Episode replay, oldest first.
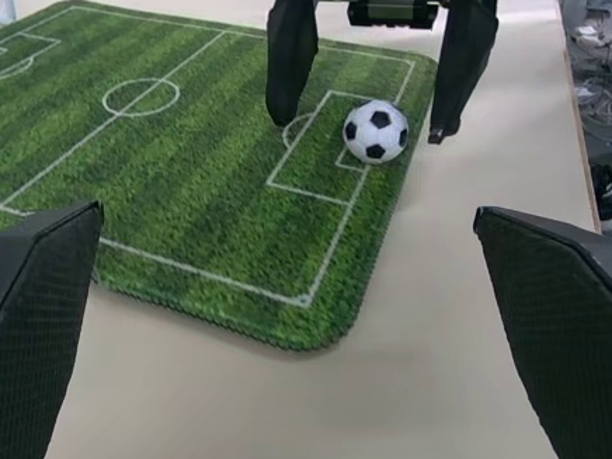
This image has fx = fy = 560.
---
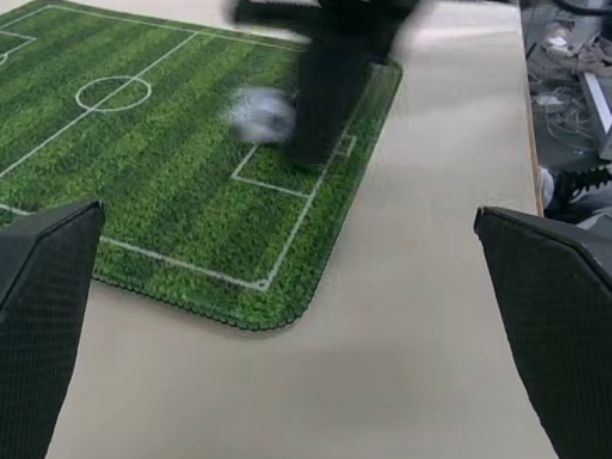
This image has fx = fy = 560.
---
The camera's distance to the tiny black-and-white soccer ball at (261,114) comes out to 8 inches.
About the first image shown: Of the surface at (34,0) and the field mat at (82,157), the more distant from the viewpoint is the surface at (34,0).
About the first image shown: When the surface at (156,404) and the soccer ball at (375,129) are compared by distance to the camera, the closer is the surface at (156,404).
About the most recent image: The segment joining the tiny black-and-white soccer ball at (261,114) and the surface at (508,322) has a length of 5 inches.
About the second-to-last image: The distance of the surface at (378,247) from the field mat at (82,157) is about 4 inches.
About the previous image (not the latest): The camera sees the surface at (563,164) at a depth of 8 inches.
